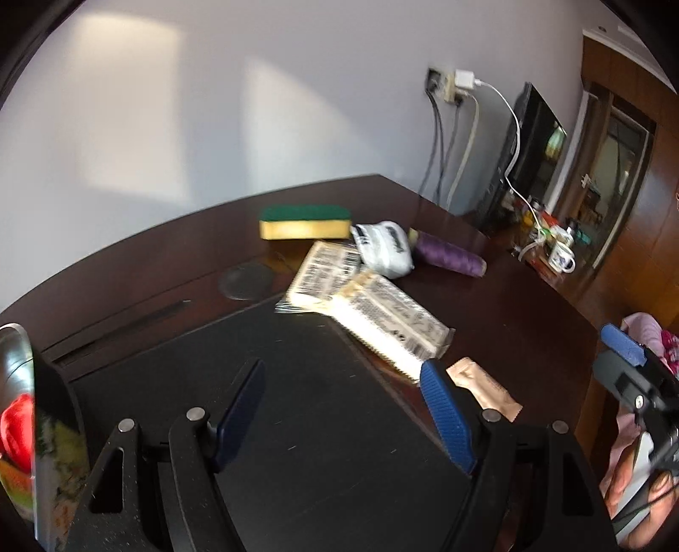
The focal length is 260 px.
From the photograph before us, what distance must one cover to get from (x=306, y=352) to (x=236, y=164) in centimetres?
34.5

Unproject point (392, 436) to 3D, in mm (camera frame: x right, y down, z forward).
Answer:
(38, 107, 169)

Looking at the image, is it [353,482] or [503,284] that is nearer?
[353,482]

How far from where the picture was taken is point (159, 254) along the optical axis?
0.293 meters

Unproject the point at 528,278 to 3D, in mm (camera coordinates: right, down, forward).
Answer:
(302, -22, 343)

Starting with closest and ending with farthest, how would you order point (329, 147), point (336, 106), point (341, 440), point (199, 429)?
1. point (199, 429)
2. point (341, 440)
3. point (336, 106)
4. point (329, 147)

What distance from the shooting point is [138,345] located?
193 mm

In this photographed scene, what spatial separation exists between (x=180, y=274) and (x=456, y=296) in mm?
330

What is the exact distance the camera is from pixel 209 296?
0.250 metres

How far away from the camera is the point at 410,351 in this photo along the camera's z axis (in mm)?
201

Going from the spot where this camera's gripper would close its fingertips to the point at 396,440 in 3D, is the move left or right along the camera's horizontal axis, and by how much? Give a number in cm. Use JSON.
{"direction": "right", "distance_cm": 4.0}

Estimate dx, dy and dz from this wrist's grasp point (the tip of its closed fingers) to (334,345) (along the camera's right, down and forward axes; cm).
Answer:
(-0.6, 1.2, 9.5)

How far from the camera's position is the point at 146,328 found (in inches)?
8.21

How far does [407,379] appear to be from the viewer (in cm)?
20.6

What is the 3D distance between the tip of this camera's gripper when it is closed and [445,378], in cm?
5.6

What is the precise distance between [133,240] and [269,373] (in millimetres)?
335

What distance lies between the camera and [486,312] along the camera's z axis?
0.274 metres

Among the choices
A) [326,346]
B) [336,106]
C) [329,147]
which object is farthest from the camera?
[329,147]

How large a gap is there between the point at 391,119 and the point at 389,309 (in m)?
0.496

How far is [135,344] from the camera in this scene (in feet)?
0.635

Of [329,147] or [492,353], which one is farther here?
[329,147]

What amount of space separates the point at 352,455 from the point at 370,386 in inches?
2.34

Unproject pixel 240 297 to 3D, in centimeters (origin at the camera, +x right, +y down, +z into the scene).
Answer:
(-10.3, 0.6, 25.4)

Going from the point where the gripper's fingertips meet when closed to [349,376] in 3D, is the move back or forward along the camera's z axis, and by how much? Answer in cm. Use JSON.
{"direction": "forward", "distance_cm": 7.4}

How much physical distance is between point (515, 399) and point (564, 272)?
98.7 centimetres

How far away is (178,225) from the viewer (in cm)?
34.8

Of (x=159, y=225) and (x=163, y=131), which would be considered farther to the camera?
(x=159, y=225)
